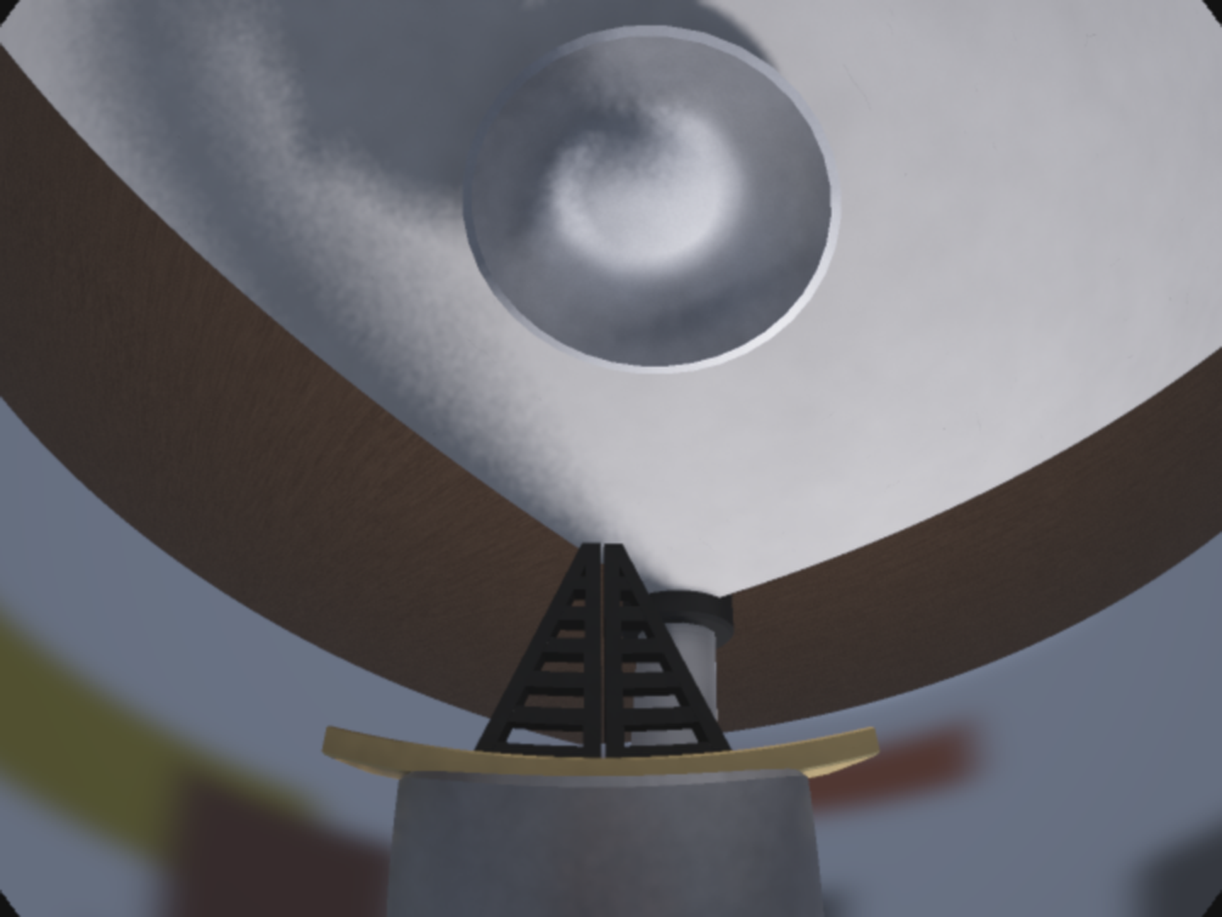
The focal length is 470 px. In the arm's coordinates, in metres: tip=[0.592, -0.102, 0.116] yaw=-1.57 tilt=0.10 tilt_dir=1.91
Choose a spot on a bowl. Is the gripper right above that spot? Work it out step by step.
Bowl: at (650, 199)
Spot straight below the gripper: (625, 334)
Gap right in the image ≈ 0.005 m
Gap up in the image ≈ 0.056 m
Image right, in the arm's axes = (cos(yaw), sin(yaw)) = (cos(-1.57), sin(-1.57)) = (0.001, -1.000)
Image up, in the arm's axes = (-sin(yaw), cos(yaw)) = (1.000, 0.001)
Move = gap right · image right + gap up · image up = 0.005 · (0.001, -1.000) + 0.056 · (1.000, 0.001) = (0.056, -0.005) m
Target = tip + move = (0.592, -0.102) + (0.056, -0.005) = (0.648, -0.107) m
Length of the move = √(0.056² + (-0.005)²) = 0.056 m
Lined up (within 0.02 m)? 0.056 ≥ 0.02, so no
